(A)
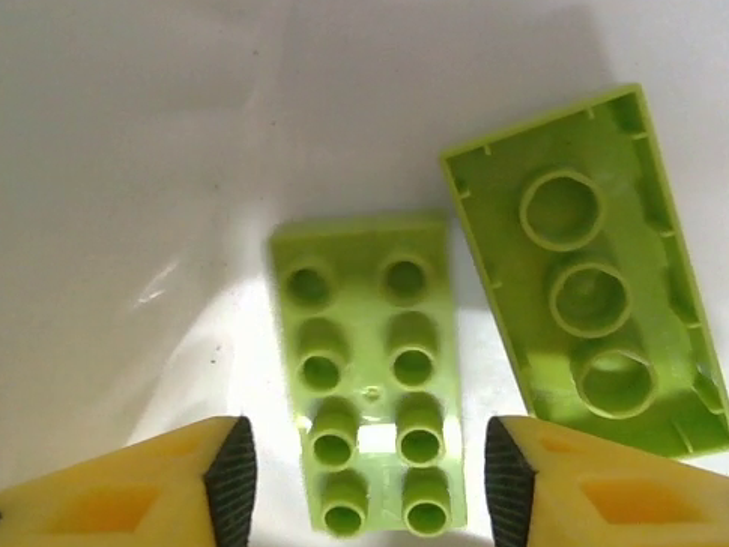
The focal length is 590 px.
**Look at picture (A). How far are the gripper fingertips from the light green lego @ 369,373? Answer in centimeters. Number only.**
1.7

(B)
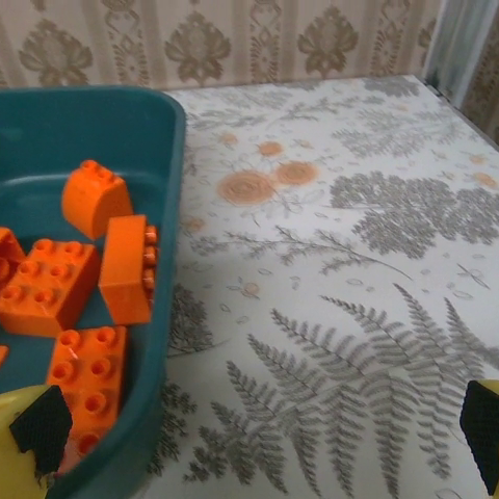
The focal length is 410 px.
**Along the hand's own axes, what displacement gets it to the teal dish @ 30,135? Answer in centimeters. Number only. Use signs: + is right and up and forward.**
(-15.3, 2.7, 20.6)

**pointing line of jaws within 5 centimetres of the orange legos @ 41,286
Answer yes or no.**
no

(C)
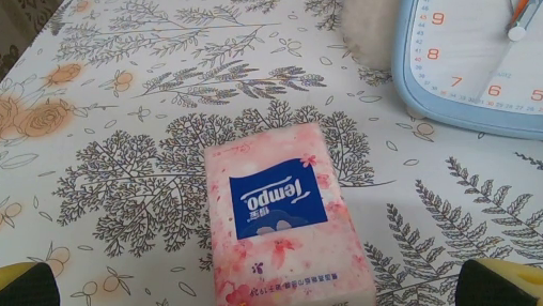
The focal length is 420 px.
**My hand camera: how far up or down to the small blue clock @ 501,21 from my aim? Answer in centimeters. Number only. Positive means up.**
3.9

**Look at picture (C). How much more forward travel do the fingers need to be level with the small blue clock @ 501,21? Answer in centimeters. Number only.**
9.6

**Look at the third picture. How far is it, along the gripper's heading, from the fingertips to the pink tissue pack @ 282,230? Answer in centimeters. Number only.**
4.6

